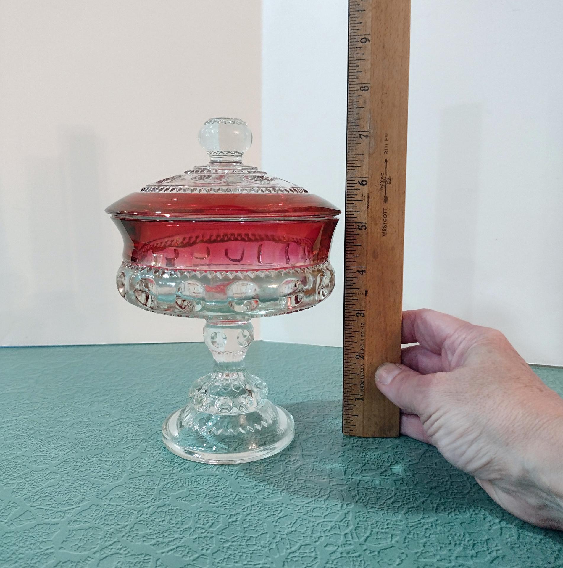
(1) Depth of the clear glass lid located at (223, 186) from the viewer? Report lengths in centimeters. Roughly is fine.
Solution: Approximately 46 centimeters.
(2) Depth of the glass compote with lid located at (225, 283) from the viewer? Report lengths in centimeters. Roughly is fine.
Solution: Approximately 44 centimeters.
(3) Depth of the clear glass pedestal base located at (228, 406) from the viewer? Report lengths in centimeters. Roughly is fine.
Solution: Approximately 51 centimeters.
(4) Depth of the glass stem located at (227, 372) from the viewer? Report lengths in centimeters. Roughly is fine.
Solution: Approximately 52 centimeters.
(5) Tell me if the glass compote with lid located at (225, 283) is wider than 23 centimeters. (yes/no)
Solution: No.
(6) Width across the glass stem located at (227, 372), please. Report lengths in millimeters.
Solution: Approximately 40 millimeters.
